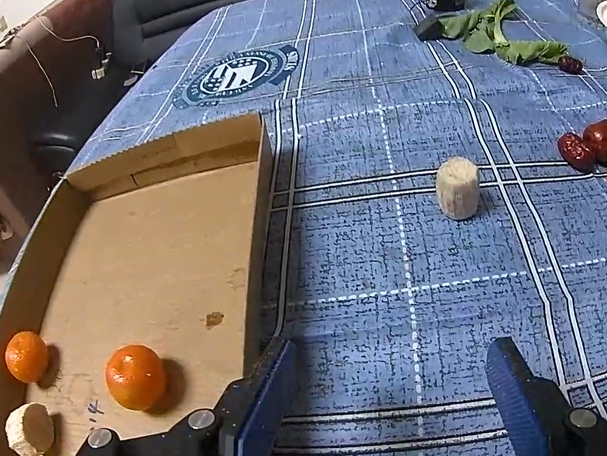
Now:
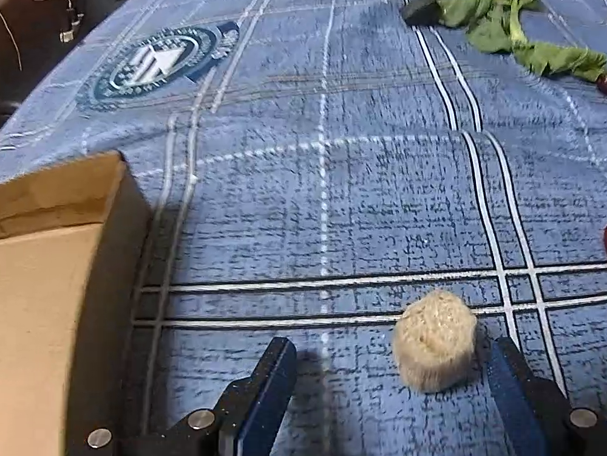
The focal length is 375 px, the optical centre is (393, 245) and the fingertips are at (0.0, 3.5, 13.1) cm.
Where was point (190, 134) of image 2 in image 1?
[292, 110]
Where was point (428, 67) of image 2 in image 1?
[438, 65]
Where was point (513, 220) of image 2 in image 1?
[499, 141]
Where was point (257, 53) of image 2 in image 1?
[318, 65]
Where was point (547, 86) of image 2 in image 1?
[519, 69]
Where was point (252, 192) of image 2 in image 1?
[340, 139]
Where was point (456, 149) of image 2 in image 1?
[461, 107]
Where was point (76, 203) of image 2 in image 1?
[217, 150]
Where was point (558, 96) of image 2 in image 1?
[526, 74]
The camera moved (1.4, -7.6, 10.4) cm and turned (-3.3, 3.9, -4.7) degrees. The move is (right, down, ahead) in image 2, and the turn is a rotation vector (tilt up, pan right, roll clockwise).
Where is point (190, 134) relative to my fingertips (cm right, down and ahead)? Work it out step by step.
Match in image 1: (292, 110)
Lens distortion: too large to triangulate
Depth ~ 17.1 cm
Right of the camera ~ -10.7 cm
Down from the camera ~ -5.9 cm
Offset = (right, down, depth) - fingertips = (-10.7, -5.9, 17.1) - (0.0, 3.5, 13.1) = (-10.7, -9.4, 4.0) cm
If I closed now, would that point be between the fingertips? no
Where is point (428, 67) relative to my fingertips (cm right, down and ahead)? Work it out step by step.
Match in image 1: (438, 65)
Lens distortion: too large to triangulate
Depth ~ 22.9 cm
Right of the camera ~ 2.4 cm
Down from the camera ~ -11.8 cm
Offset = (right, down, depth) - fingertips = (2.4, -11.8, 22.9) - (0.0, 3.5, 13.1) = (2.4, -15.3, 9.8) cm
If I closed now, would that point be between the fingertips? no
